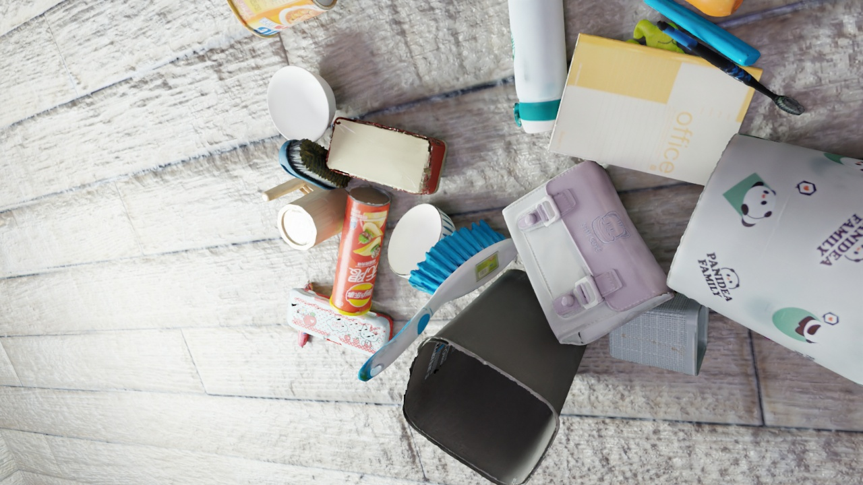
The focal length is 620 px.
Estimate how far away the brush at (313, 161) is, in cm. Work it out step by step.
Edge pixels: (279, 148), (350, 179)
Actual size parallel to the image plane ≈ 11.9 cm
Size in the image = √((350 - 279)² + (179 - 148)²) = 77 px
Depth = focal length · actual size / size in the image = 620 · 11.9 / 77 = 95.8 cm
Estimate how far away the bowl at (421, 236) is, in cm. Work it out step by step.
Edge pixels: (443, 211), (389, 266)
Actual size parallel to the image plane ≈ 11.6 cm
Size in the image = √((443 - 389)² + (266 - 211)²) = 77 px
Depth = focal length · actual size / size in the image = 620 · 11.6 / 77 = 93.4 cm
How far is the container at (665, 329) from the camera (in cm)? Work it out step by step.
Edge pixels: (609, 334), (707, 334)
Actual size parallel to the image plane ≈ 12.8 cm
Size in the image = 707 - 609 = 98 px
Depth = focal length · actual size / size in the image = 620 · 12.8 / 98 = 81.0 cm
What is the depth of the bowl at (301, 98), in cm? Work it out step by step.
Edge pixels: (297, 66), (297, 139)
Actual size parallel to the image plane ≈ 11.3 cm
Size in the image = 139 - 66 = 73 px
Depth = focal length · actual size / size in the image = 620 · 11.3 / 73 = 96.0 cm
